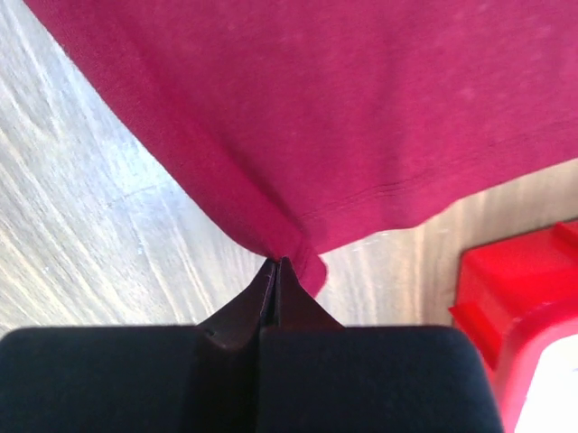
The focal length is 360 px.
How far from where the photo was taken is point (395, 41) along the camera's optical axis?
0.152 meters

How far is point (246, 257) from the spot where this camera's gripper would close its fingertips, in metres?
0.057

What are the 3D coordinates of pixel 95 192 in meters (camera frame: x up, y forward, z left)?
(0.012, 0.167, 0.093)

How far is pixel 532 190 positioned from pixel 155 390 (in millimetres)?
245

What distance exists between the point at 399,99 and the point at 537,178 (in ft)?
0.363

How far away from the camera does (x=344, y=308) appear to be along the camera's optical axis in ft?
0.789

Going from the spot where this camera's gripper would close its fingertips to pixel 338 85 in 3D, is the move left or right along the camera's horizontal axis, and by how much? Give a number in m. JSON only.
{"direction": "right", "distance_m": 0.027}

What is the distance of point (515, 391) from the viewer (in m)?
0.182

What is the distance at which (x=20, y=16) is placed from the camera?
12.7 centimetres

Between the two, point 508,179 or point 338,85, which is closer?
point 338,85

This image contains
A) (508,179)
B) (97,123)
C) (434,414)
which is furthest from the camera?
(508,179)

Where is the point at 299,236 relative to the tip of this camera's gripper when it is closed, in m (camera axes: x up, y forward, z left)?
(0.009, 0.049, -0.010)

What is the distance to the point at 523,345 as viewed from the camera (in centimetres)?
16.4

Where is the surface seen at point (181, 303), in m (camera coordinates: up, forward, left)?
(-0.051, 0.212, 0.066)

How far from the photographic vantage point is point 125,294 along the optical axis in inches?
7.91

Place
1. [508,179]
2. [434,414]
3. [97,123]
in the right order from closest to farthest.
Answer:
[434,414], [97,123], [508,179]

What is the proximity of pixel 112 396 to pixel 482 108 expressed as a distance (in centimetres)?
19.7

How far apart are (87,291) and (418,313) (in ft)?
0.713

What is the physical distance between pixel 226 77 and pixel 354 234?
0.358 ft

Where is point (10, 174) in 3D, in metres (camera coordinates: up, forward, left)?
(0.019, 0.155, 0.125)

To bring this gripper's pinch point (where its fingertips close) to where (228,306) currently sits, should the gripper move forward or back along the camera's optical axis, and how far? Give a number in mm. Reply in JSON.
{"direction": "back", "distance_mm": 55}

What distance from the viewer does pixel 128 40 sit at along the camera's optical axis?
13.3cm

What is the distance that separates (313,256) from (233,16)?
127 millimetres

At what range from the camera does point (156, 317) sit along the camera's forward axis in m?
0.215

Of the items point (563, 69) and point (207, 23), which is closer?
point (207, 23)

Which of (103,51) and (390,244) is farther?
(390,244)

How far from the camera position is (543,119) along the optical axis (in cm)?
18.6
